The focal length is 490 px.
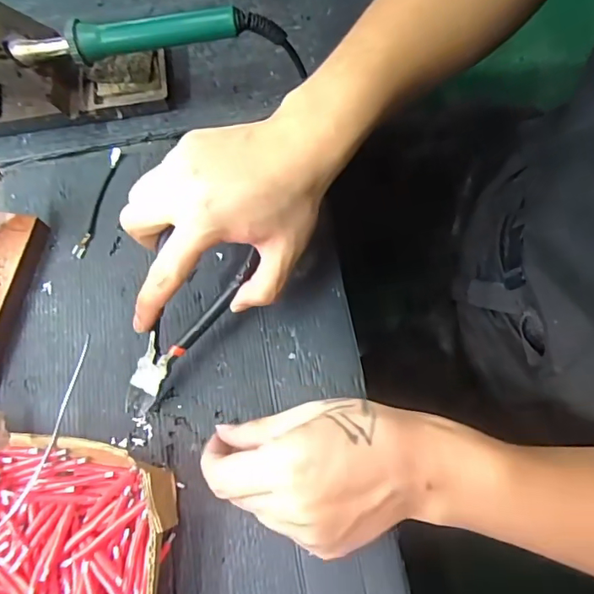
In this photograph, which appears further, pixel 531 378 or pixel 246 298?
pixel 531 378

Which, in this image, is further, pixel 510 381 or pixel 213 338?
pixel 510 381

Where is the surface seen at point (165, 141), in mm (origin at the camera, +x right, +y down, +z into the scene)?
(-113, -134, 423)

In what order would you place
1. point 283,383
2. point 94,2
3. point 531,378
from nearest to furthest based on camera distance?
point 283,383, point 531,378, point 94,2

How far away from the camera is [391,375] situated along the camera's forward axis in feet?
1.913

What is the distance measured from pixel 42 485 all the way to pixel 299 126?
27.2 centimetres

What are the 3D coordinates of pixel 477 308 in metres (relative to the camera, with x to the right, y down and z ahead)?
(0.161, 0.010, 0.438)

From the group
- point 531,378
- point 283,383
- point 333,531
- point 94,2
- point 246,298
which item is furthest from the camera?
point 94,2

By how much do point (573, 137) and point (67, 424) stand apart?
0.405m

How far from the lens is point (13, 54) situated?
1.229 feet

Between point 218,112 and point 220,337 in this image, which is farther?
point 218,112

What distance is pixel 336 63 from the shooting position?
30.2 centimetres

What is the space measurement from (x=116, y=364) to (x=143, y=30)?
0.808 feet

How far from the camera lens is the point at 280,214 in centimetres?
28.9

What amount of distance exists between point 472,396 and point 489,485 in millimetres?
195

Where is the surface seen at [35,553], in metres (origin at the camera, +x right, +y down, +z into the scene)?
(-0.158, 0.155, 0.297)

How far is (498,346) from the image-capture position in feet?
1.390

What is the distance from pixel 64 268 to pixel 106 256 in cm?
3.4

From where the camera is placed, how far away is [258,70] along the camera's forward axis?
1.443 feet

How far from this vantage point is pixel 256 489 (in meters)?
0.260

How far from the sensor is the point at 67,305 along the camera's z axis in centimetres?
37.5

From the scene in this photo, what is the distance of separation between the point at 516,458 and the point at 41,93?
0.421m

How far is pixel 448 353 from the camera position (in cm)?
47.8
